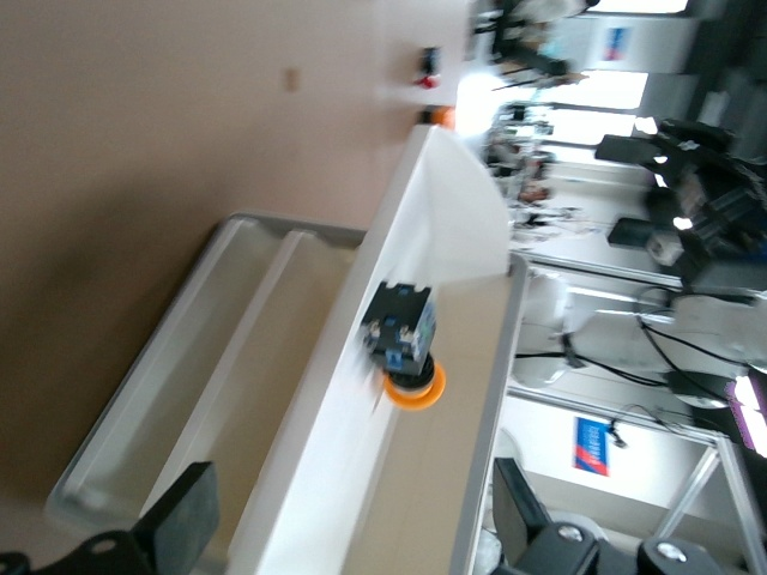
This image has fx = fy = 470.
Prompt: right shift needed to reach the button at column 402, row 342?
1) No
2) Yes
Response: 2

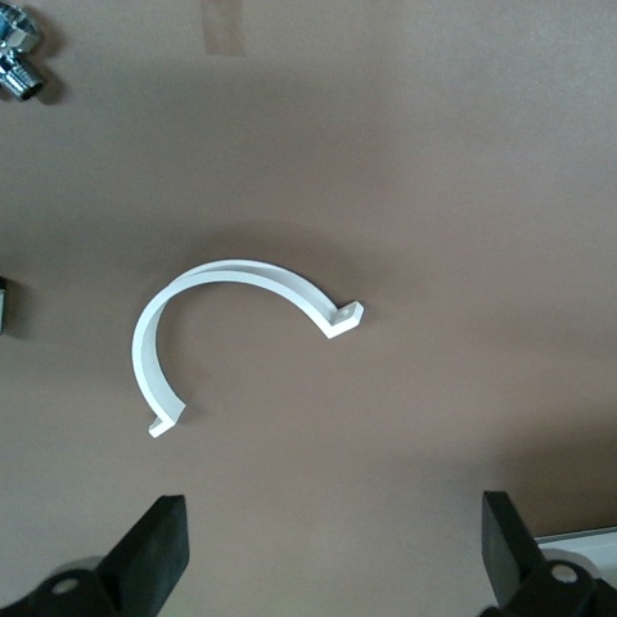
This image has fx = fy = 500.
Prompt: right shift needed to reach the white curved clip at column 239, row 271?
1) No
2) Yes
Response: 1

